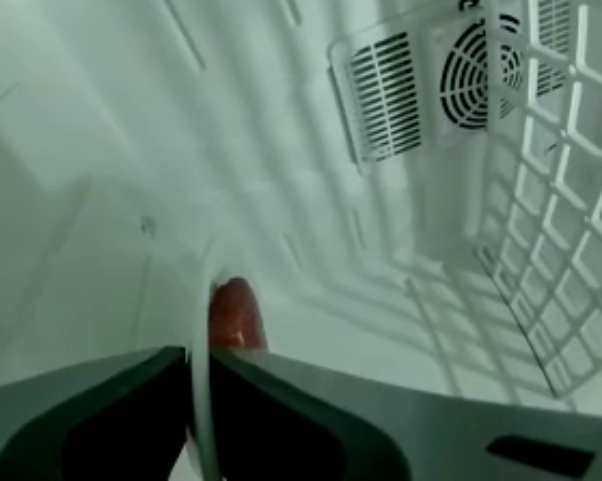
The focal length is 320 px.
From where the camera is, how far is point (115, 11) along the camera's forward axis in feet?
0.39

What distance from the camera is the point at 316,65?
0.17m

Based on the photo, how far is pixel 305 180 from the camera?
0.773 feet

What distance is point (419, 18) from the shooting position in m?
0.17

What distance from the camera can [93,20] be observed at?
11.9 cm

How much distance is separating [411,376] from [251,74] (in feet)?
0.83

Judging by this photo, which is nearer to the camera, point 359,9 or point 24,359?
point 24,359

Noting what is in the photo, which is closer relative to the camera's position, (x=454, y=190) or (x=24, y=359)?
(x=24, y=359)

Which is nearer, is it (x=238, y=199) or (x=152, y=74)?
(x=152, y=74)

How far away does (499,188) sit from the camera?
0.25 m

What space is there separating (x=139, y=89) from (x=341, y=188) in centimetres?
15.9

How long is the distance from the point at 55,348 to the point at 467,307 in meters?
0.30

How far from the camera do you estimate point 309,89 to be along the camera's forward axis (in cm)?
18.5

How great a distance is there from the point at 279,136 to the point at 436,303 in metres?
0.20

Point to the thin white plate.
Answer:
(199, 303)

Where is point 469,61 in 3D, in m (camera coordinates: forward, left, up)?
(0.191, -0.114, 0.107)

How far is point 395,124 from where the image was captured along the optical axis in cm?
21.8

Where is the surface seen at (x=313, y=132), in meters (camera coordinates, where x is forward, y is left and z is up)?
(0.208, -0.010, 0.069)
